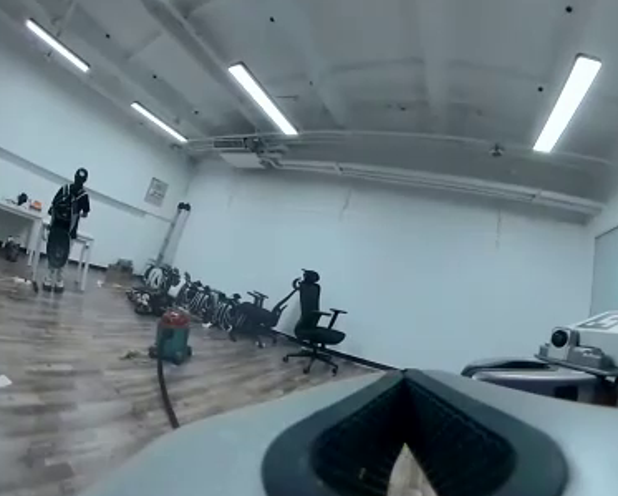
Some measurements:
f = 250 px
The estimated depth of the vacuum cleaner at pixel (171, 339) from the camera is 2.30 m.
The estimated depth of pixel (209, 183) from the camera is 5.94 m.
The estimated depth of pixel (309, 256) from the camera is 4.18 m.
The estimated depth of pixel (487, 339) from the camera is 2.59 m.
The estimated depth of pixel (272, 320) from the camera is 3.67 m.
